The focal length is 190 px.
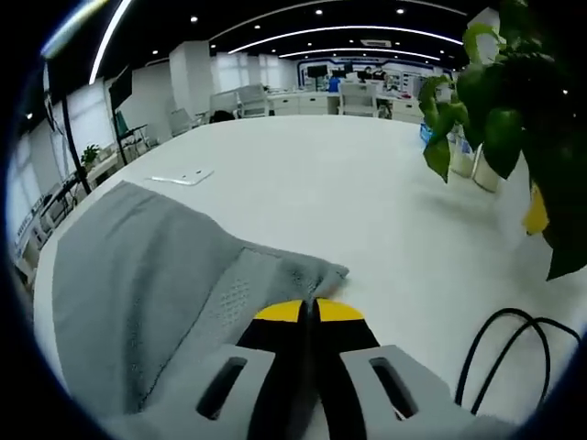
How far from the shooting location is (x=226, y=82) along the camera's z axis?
419.9 cm

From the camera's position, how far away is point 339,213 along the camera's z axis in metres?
0.212

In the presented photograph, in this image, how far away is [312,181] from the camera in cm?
27.2

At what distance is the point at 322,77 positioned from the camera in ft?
14.581

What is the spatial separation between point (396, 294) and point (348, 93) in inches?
100.59

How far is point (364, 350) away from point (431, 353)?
78 mm

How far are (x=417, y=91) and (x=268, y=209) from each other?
3136mm

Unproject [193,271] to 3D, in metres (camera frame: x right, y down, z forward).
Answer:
(-0.093, 0.049, 0.141)

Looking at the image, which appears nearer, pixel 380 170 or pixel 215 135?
pixel 380 170

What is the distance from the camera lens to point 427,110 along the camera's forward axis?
7.59 inches

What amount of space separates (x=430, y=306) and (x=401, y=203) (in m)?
0.136

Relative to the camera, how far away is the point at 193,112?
10.760 feet

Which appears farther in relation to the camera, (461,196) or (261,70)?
(261,70)

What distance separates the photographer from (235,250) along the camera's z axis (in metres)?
0.162

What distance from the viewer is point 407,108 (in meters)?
1.755

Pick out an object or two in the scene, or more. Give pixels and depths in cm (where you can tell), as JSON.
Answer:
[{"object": "flat white card", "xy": [183, 176], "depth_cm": 35.0}, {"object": "potted plant", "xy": [514, 101]}, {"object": "towel", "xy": [138, 275]}]

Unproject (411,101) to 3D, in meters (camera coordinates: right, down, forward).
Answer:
(1.228, -1.297, 1.693)

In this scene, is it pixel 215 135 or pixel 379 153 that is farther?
pixel 215 135
